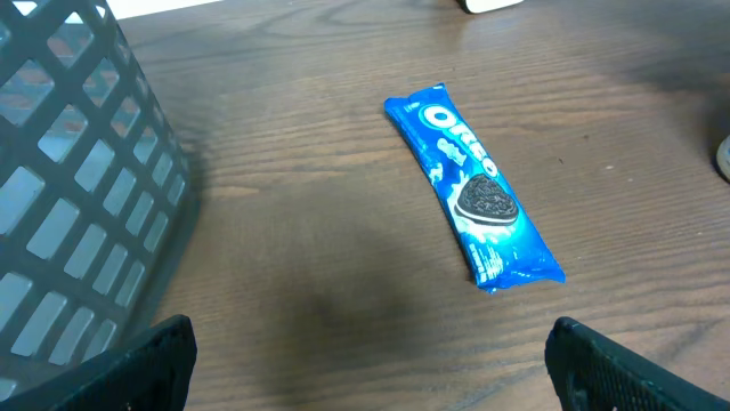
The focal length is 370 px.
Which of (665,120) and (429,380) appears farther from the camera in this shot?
(665,120)

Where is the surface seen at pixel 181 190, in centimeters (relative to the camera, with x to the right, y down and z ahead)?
(-13.3, -1.2, 26.5)

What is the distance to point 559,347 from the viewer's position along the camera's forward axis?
3.53 inches

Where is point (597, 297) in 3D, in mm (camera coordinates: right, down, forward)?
(154, 61, 247)

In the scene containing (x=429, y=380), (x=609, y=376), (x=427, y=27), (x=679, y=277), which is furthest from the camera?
(x=427, y=27)

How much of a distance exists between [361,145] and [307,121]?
6.3cm

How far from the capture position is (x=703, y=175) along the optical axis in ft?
0.961

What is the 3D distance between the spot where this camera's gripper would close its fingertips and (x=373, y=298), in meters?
0.166

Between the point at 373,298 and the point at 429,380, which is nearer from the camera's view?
the point at 429,380

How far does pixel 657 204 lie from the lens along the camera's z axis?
0.923 feet

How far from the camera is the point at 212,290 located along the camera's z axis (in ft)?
0.885

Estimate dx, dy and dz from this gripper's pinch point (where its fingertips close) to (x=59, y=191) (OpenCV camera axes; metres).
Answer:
(-0.135, -0.040, 0.067)

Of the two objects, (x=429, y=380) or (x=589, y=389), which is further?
(x=429, y=380)

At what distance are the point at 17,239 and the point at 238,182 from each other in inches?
7.22

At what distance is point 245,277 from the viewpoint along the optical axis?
27.3cm

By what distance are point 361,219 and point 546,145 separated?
0.578 feet

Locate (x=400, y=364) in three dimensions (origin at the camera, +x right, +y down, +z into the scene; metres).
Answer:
(0.021, 0.100, 0.233)

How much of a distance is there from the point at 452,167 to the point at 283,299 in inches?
6.27

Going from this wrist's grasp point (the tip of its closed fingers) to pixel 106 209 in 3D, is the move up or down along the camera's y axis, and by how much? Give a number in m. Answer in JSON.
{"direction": "up", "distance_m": 0.032}

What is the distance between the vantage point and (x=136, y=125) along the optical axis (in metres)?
0.210

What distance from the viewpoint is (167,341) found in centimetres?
8.8

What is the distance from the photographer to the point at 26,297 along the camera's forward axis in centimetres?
15.2

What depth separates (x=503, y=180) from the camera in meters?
0.272

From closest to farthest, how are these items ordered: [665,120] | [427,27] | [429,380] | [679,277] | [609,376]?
[609,376] < [429,380] < [679,277] < [665,120] < [427,27]

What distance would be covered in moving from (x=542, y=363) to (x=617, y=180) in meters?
0.166

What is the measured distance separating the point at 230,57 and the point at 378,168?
9.52 inches

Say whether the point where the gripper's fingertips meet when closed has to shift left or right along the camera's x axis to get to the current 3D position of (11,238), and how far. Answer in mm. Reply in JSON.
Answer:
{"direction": "left", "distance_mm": 138}
